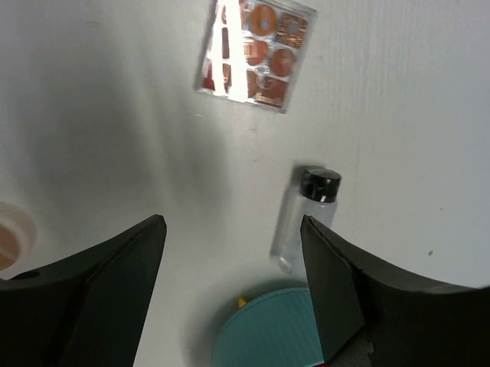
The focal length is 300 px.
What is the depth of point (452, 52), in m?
0.240
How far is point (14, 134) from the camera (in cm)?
18.9
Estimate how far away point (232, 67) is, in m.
0.202
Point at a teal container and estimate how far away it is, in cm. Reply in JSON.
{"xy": [271, 332], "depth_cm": 23.2}
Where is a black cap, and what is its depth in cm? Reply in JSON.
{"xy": [320, 183], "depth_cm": 22.5}
